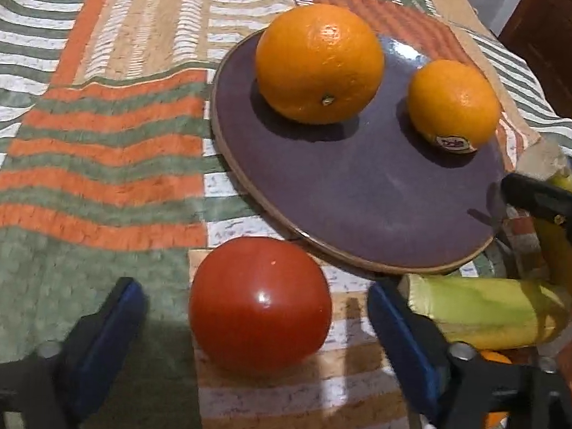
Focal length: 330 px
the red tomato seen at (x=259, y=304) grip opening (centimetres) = 5
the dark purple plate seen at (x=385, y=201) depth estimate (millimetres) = 169
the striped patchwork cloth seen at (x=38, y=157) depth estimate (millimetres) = 151
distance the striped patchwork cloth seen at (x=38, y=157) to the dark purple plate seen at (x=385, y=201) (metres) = 0.19
